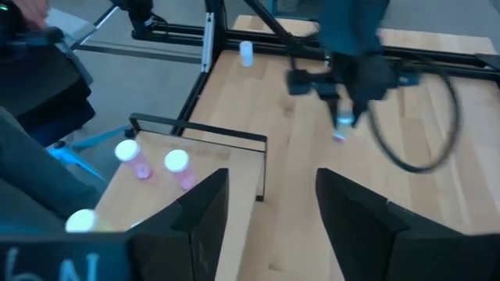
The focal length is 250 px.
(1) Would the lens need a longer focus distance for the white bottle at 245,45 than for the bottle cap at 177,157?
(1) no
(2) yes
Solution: (2)
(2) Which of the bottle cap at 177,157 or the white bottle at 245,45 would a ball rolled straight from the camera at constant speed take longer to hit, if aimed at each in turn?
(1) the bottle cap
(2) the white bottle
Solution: (2)
